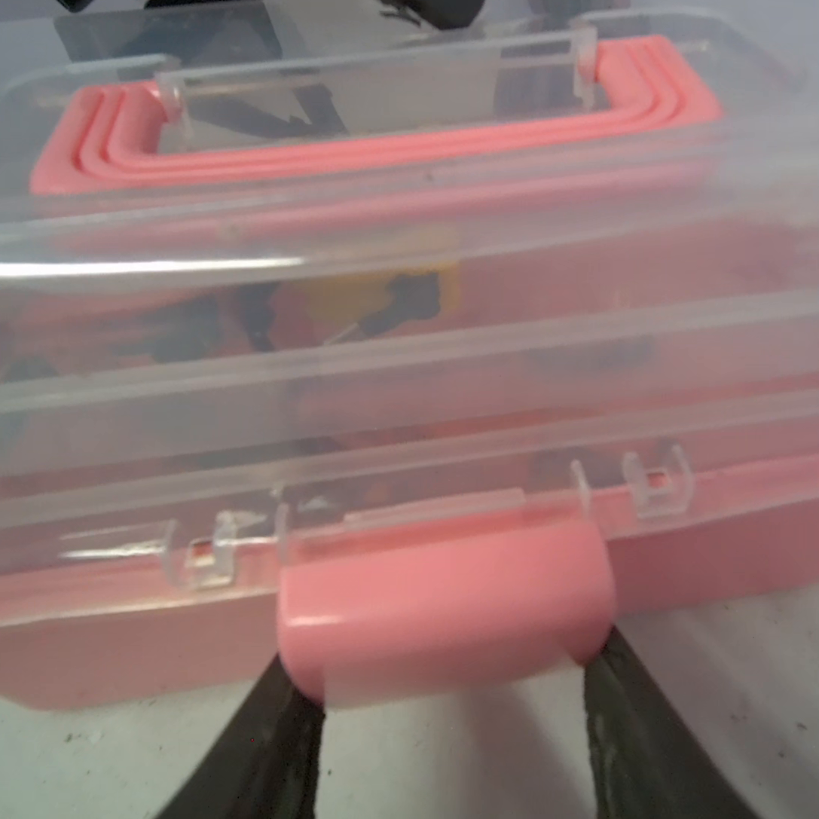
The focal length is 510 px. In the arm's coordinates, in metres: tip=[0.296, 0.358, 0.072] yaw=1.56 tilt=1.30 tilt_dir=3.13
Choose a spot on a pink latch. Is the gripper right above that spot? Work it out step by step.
Pink latch: at (446, 609)
Going straight down, the gripper lands at: (449, 655)
Offset right in the picture ≈ 0.000 m
Offset up in the picture ≈ -0.004 m
Picture right, in the arm's axes = (cos(yaw), sin(yaw)) = (cos(1.56), sin(1.56)) = (0.011, 1.000)
Picture up, in the arm's axes = (-sin(yaw), cos(yaw)) = (-1.000, 0.011)
Move = offset right × picture right + offset up × picture up = 0.000 × (0.011, 1.000) + (-0.004) × (-1.000, 0.011) = (0.004, 0.000) m
Target = tip + move = (0.296, 0.358) + (0.004, 0.000) = (0.300, 0.358) m
Length of the move = √(0.004² + 0.000²) = 0.004 m
Lined up (within 0.02 m)? 0.004 < 0.02, so yes
